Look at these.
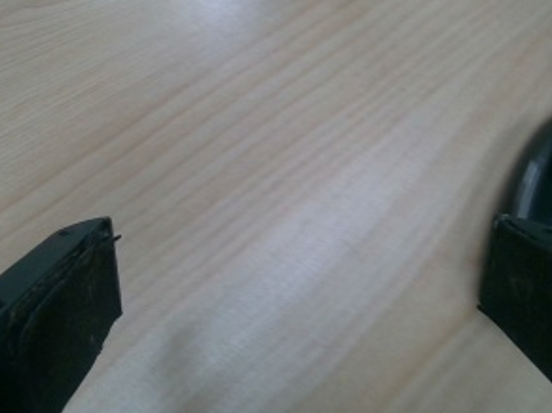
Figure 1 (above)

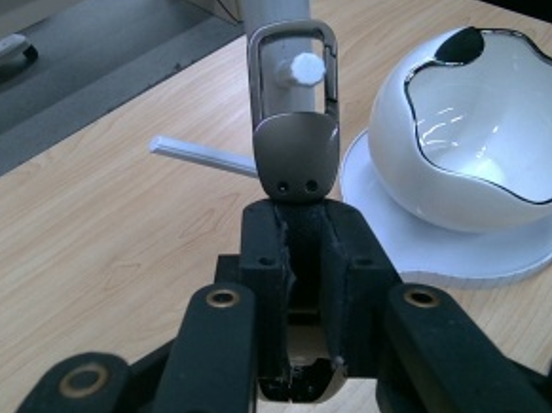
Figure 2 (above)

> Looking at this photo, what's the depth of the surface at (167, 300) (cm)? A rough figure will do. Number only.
29
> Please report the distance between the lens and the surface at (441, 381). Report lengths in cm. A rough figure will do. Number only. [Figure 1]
13
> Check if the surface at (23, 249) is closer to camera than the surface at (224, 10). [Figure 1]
Yes.
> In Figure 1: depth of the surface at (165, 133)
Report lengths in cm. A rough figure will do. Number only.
17
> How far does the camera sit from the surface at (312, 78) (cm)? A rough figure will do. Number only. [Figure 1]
18
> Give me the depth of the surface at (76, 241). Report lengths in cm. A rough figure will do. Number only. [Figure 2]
33
